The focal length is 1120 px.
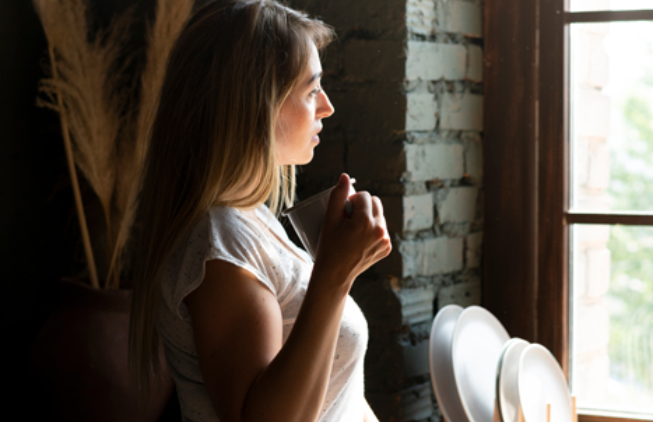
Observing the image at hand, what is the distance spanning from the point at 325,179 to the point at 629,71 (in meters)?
0.74

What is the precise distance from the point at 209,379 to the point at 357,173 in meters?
1.07

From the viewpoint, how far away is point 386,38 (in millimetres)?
2343

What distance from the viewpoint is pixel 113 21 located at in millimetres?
2606

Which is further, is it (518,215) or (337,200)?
(518,215)

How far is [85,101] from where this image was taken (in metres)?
2.38

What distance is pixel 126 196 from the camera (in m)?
2.39

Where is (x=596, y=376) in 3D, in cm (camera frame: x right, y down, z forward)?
(62, 38, 253)

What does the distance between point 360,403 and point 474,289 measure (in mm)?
1051

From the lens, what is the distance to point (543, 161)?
8.42 ft

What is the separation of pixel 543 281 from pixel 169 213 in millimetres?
1315

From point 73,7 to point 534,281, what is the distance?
1189 mm

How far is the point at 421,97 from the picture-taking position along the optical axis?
238cm

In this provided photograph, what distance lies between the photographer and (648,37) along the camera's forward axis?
8.17ft

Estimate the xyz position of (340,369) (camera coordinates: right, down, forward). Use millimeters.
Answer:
(19, 214, 1504)

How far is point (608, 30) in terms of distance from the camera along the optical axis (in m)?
2.53

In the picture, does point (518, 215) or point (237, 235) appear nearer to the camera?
point (237, 235)

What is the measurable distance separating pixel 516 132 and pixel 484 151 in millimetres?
91

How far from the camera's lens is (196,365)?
146 cm

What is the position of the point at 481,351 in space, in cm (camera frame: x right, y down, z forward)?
(33, 30, 238)

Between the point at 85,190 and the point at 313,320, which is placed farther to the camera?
the point at 85,190
